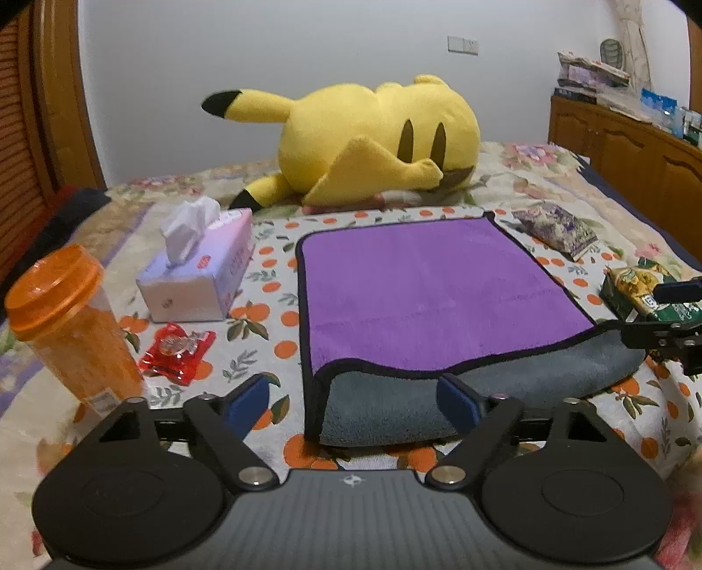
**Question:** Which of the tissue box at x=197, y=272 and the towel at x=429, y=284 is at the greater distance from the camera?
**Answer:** The towel.

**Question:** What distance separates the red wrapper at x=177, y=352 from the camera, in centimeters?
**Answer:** 25.6 centimeters.

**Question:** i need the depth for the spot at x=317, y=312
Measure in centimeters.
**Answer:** 30.7 centimeters.

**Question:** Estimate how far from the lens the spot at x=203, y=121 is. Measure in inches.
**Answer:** 51.6 inches.

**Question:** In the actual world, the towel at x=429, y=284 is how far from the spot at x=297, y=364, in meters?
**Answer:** 0.163 meters.

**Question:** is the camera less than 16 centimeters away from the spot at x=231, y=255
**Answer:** No.

